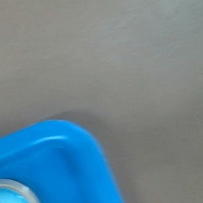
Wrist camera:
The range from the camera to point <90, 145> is 21.2 centimetres.
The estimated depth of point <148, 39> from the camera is 24.8 centimetres.
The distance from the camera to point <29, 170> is 23.8 centimetres.
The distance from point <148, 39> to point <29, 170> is 14.5 centimetres.
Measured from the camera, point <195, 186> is 25.8 centimetres away.
